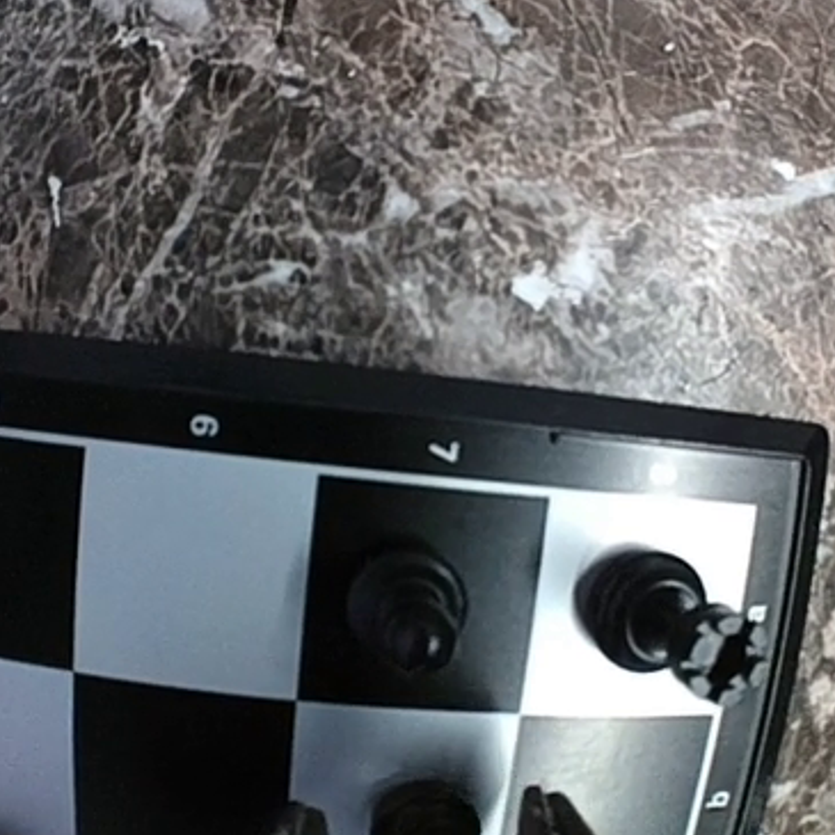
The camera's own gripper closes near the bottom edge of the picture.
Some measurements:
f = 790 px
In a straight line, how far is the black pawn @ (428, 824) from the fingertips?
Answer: 6 mm
